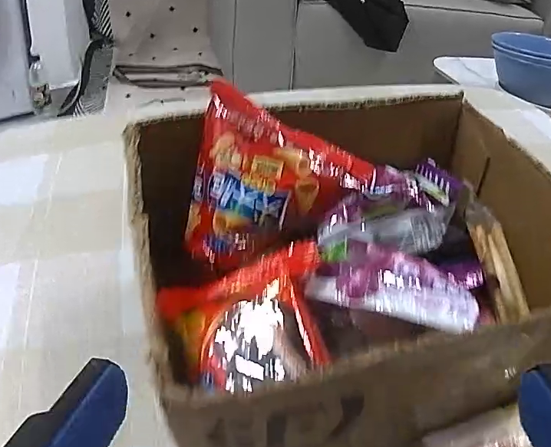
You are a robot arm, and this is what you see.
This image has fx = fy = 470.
Of the open brown cardboard box at pixel (397, 407) and the spot at (54, 204), the one nearer the lens is the open brown cardboard box at pixel (397, 407).
The range from the camera to the spot at (398, 422) is 0.192 meters.
The photo places the spot at (405, 101) at a depth of 0.294 meters.
Out of the spot at (309, 130) and the spot at (100, 213), the one further from the camera is the spot at (100, 213).
The range from the camera to the spot at (30, 328) is 0.288 meters.
The spot at (449, 375) sits 0.173 meters from the camera.
